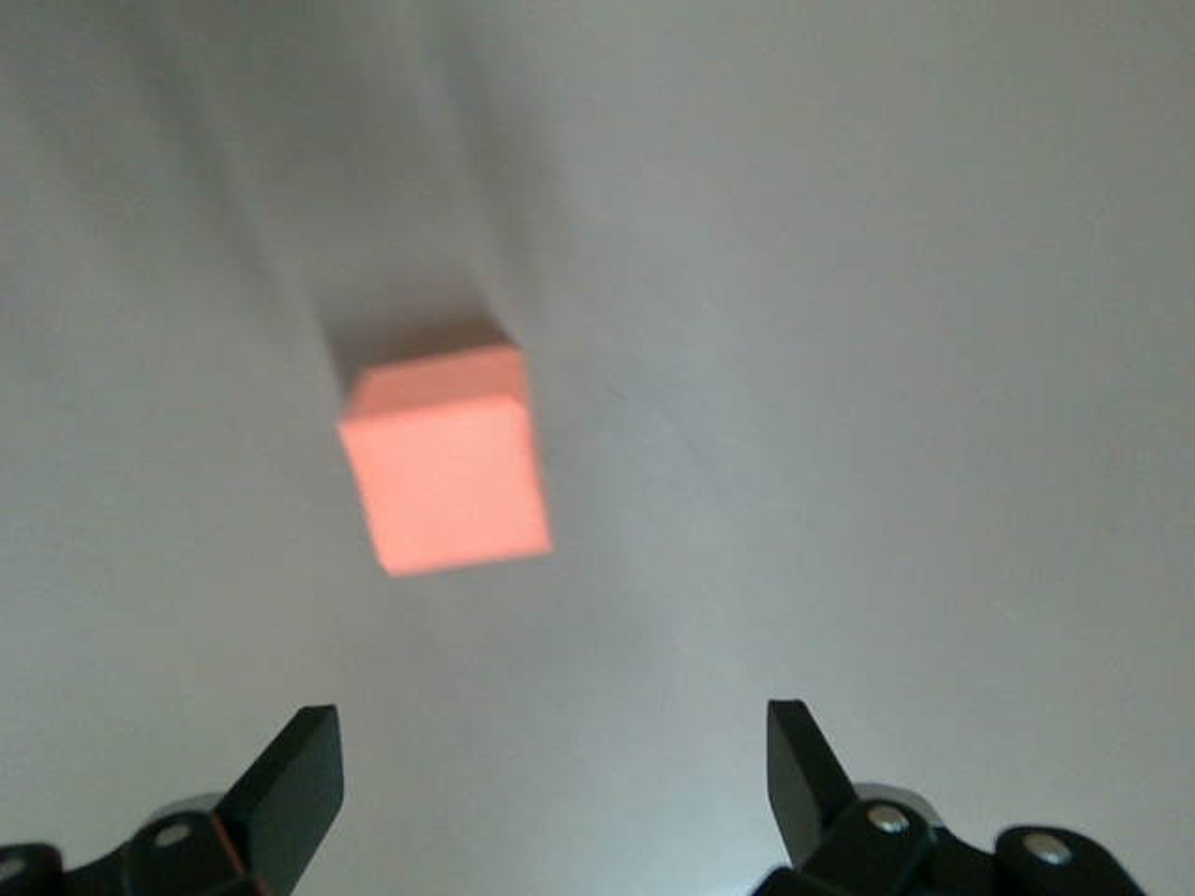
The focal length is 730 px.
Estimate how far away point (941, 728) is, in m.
0.43
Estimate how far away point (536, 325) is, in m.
0.29
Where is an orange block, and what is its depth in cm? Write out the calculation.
Position in the image: (437, 437)
Edges: (355, 476), (535, 446)
Apparent span = √((535 − 355)² + (476 − 446)²) = 182 px
Actual span ≈ 6.0 cm
Depth = focal length × actual span ÷ apparent span = 730 × 6.0 ÷ 182 = 24.1 cm
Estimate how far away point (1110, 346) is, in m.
0.34
